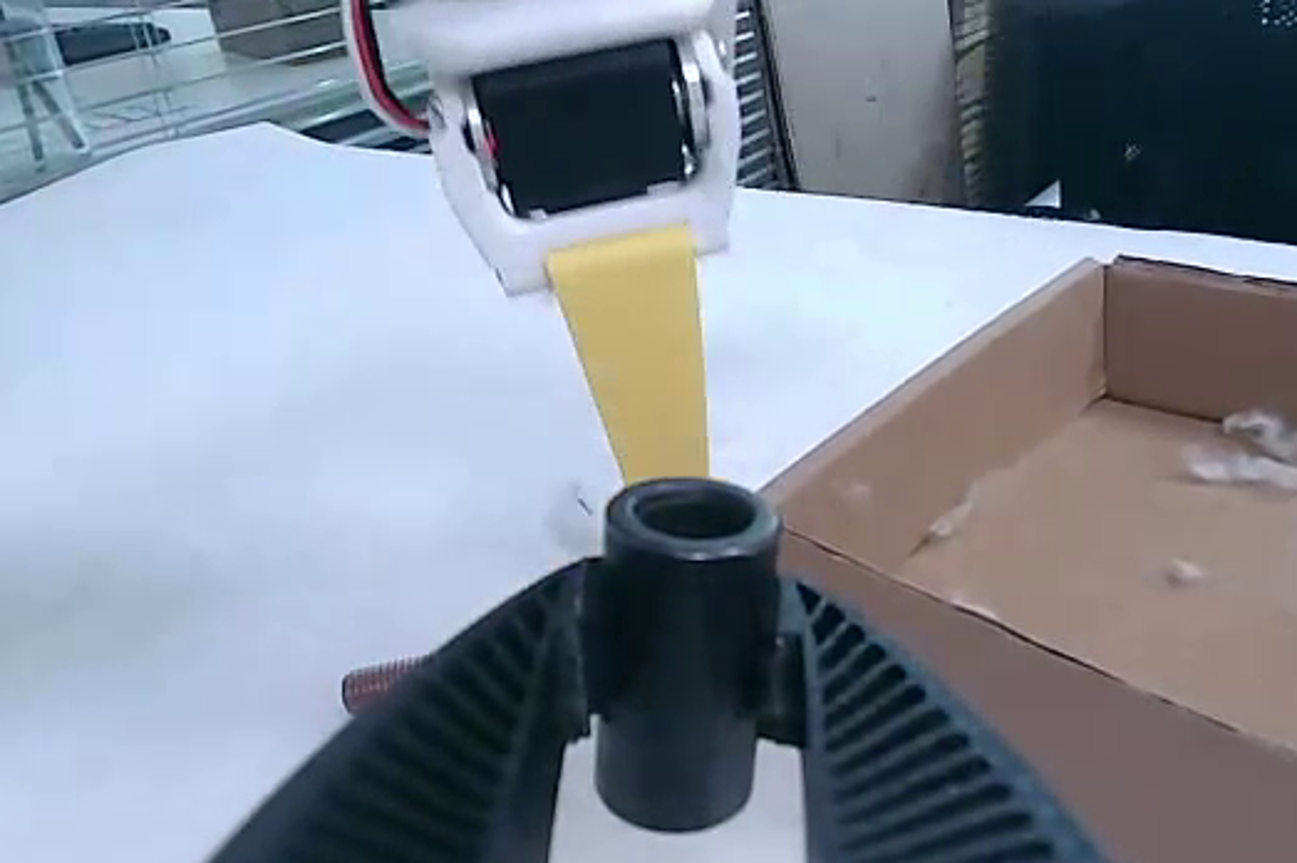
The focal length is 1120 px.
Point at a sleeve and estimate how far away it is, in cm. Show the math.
Pixel: (688, 695)
Edge pixels: (673, 479), (707, 827)
Size in pixels = sqrt((707 - 673)**2 + (827 - 479)**2) = 350 px
Actual size ~ 4.0 cm
Depth = focal length * actual size / size in pixels = 1120 * 4.0 / 350 = 12.8 cm
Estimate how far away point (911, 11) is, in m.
1.341
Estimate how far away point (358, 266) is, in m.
0.486
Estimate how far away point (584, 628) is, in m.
0.121
